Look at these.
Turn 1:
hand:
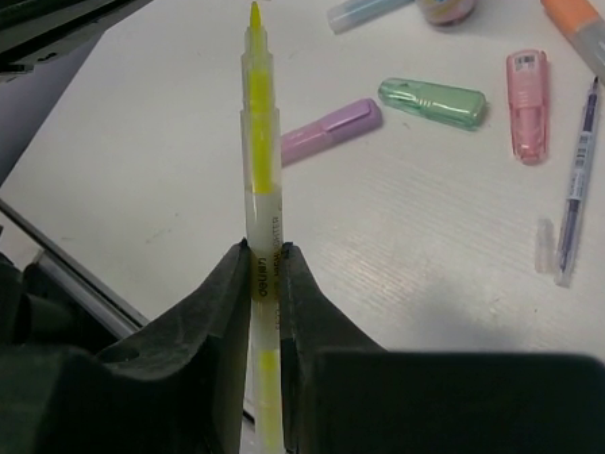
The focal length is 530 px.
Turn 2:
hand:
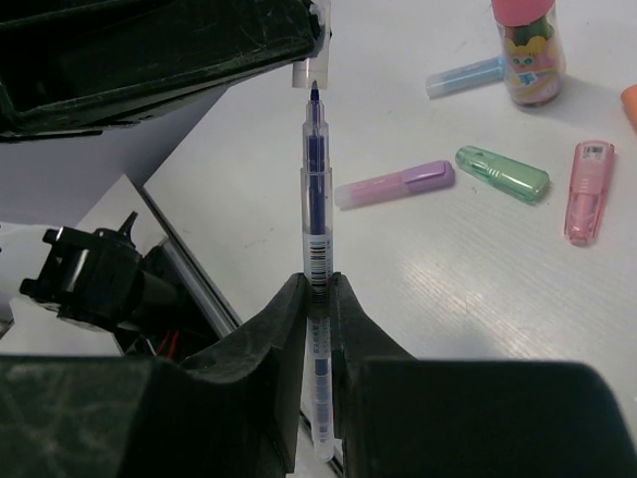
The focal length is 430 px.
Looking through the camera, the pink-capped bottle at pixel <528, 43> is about 0.316 m away.
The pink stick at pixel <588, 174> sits 0.312 m from the camera.
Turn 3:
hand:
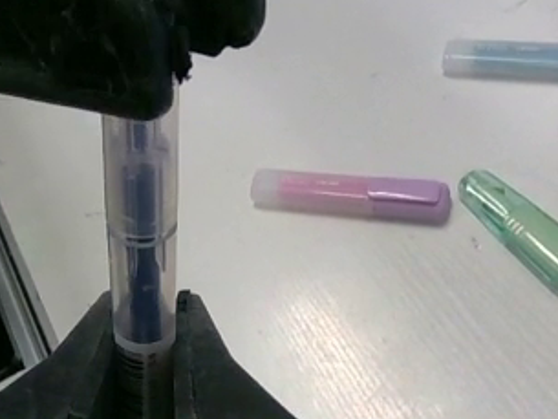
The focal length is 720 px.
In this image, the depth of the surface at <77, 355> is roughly 0.102 m.
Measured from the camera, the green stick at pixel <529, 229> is 0.400 m away.
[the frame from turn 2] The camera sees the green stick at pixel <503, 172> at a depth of 0.349 m.
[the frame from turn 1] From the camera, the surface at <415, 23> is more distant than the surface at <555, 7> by 0.066 m.
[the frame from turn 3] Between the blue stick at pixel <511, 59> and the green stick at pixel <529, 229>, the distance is 0.122 m.
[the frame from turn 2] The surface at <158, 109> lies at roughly 0.142 m from the camera.
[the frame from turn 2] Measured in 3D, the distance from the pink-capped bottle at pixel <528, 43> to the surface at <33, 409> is 0.374 m.
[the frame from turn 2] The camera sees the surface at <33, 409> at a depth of 0.033 m.
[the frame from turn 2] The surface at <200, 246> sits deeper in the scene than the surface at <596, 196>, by 0.215 m.
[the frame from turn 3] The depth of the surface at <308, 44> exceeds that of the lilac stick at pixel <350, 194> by 0.090 m.
